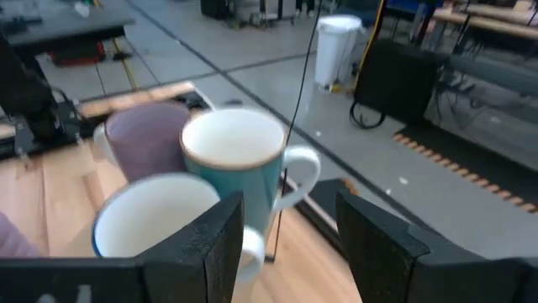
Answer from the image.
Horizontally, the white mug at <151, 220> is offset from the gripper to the left.
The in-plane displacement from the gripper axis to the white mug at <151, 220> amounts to 9.3 cm left and 5.8 cm down.
